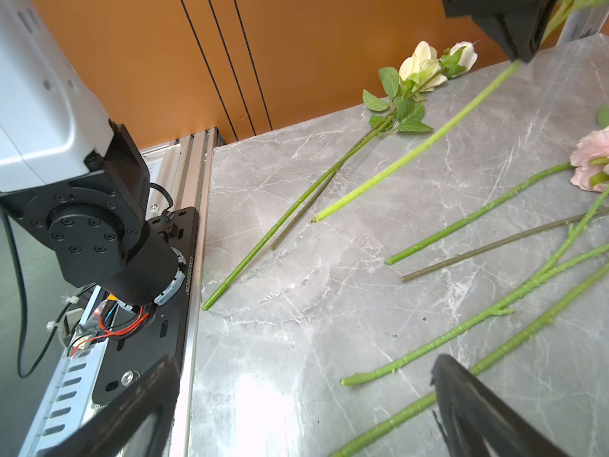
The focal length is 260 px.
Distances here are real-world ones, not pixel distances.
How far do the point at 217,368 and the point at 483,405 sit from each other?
0.198 m

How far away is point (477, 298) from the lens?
20.8cm

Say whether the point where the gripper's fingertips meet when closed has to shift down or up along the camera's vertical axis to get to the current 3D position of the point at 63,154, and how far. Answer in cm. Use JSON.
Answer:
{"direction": "up", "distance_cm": 8.6}

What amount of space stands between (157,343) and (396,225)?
24.9cm

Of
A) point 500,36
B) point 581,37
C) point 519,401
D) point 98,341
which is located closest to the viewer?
point 519,401

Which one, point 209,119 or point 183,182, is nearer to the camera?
point 183,182

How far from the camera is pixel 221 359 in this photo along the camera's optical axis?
218mm

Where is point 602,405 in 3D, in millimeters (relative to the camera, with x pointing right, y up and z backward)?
(180, -100, -157)

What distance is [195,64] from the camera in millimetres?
415

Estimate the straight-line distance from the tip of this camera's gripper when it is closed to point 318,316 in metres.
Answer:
0.131

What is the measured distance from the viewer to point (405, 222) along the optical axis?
0.267 meters

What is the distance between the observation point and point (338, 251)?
0.858ft

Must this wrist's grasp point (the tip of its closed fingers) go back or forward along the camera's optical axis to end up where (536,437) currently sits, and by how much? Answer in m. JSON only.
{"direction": "back", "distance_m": 0.037}

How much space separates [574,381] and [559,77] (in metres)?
0.427

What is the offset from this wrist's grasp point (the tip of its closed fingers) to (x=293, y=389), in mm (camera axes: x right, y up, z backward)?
(-8, -64, -98)

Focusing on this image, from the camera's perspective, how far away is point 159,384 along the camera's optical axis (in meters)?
0.085

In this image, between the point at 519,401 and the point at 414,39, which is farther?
the point at 414,39

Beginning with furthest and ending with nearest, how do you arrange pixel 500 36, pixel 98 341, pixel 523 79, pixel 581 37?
pixel 581 37 → pixel 523 79 → pixel 98 341 → pixel 500 36

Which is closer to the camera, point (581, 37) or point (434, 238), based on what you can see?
point (434, 238)

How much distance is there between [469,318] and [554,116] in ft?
1.002

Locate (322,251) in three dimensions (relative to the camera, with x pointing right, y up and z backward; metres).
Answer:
(0.018, -0.021, -0.265)

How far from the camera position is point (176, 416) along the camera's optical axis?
199 millimetres

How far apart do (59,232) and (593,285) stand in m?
0.380

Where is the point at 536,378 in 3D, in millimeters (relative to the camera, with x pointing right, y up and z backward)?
(152, -92, -171)

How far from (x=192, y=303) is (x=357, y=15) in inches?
18.34

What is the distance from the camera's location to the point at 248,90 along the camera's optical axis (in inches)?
17.98

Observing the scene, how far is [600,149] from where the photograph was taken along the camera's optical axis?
229mm
